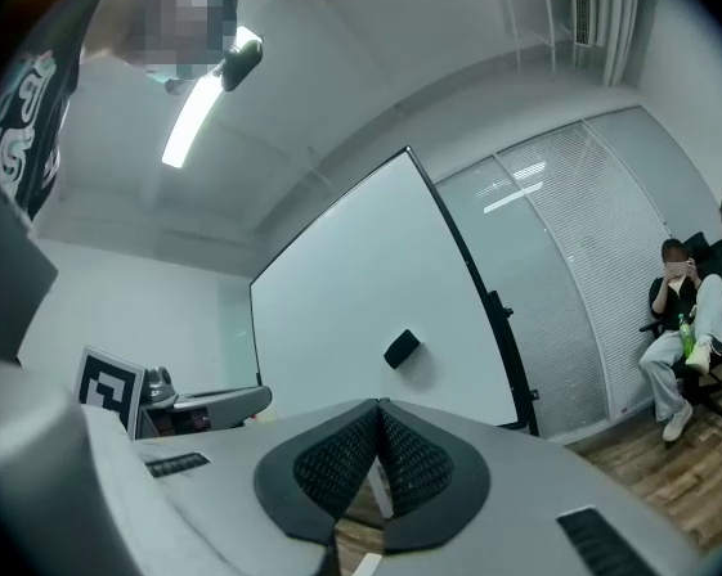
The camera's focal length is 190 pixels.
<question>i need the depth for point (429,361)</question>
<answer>Roughly 456 millimeters.</answer>
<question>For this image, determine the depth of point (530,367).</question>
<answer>Roughly 1012 millimeters.</answer>
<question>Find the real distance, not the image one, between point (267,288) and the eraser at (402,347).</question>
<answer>I'd say 861 millimeters.</answer>
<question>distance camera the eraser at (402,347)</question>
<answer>The camera is 474 millimeters from the eraser at (402,347).</answer>
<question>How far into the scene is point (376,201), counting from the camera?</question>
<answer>Approximately 645 millimeters.</answer>
